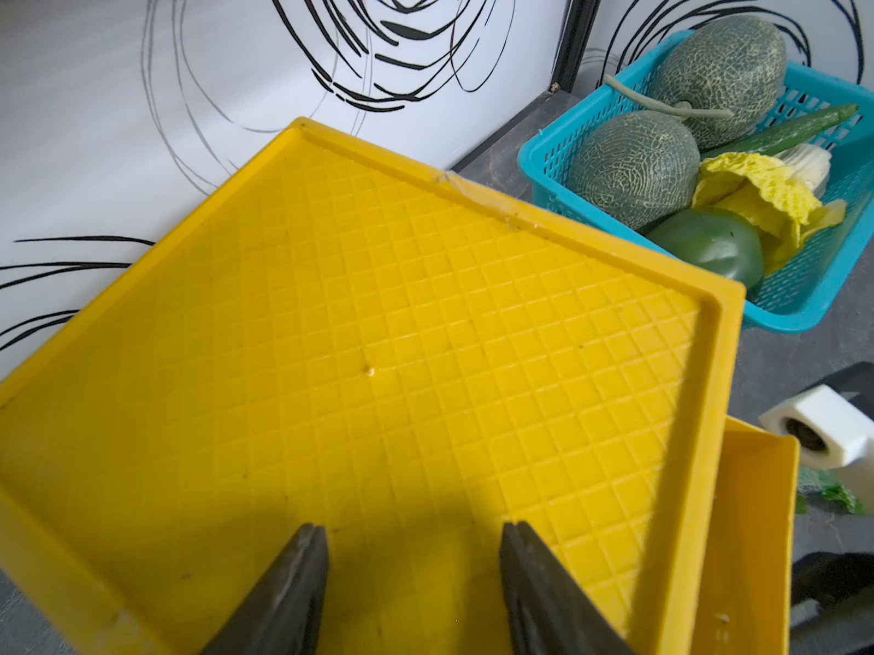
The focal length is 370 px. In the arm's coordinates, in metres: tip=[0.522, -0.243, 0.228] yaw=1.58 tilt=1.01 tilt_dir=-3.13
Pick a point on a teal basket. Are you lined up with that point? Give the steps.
Teal basket: pixel (799, 294)
Spot straight below the gripper: (412, 537)
Offset right in the picture: about 0.299 m
Offset up in the picture: about 0.160 m
Picture right, in the arm's axes = (cos(yaw), sin(yaw)) = (cos(1.58), sin(1.58)) = (-0.009, 1.000)
Picture up, in the arm's axes = (-sin(yaw), cos(yaw)) = (-1.000, -0.009)
Move = offset right * picture right + offset up * picture up = 0.299 * (-0.009, 1.000) + 0.160 * (-1.000, -0.009) = (-0.163, 0.298) m
New position = tip + move = (0.522, -0.243) + (-0.163, 0.298) = (0.359, 0.055) m
Distance to move = sqrt((-0.163)^2 + 0.298^2) = 0.340 m
Lined up (within 0.02 m)? 0.340 >= 0.02, so no
